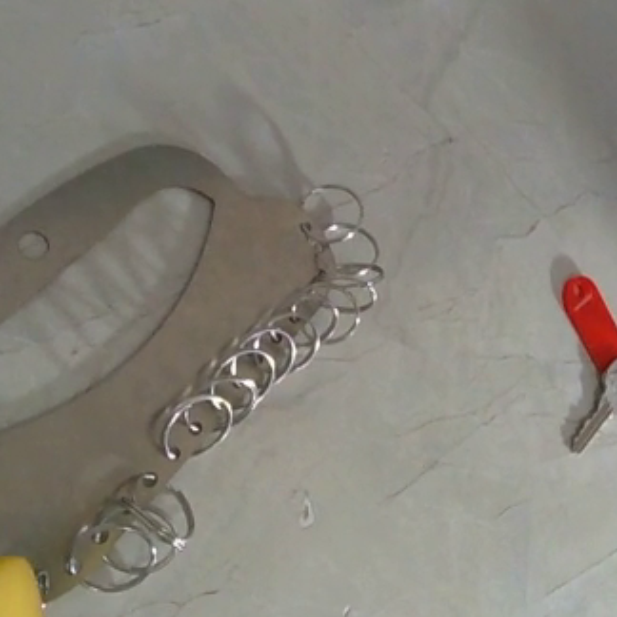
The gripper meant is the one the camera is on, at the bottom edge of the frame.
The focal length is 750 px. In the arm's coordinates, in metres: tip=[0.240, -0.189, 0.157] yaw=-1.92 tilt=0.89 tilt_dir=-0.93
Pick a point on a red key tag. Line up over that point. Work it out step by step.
Red key tag: pixel (587, 311)
Spot straight below the gripper: (84, 553)
Error right in the image ≈ 0.207 m
Error up in the image ≈ 0.096 m
Image right, in the arm's axes = (cos(yaw), sin(yaw)) = (cos(-1.92), sin(-1.92)) = (-0.342, -0.940)
Image up, in the arm's axes = (-sin(yaw), cos(yaw)) = (0.940, -0.342)
Move = error right × image right + error up × image up = 0.207 × (-0.342, -0.940) + 0.096 × (0.940, -0.342) = (0.019, -0.227) m
New position = tip + move = (0.240, -0.189) + (0.019, -0.227) = (0.259, -0.416) m
Length of the move = √(0.019² + (-0.227)²) = 0.228 m
Lined up before the move (within 0.02 m)? 0.228 ≥ 0.02, so no
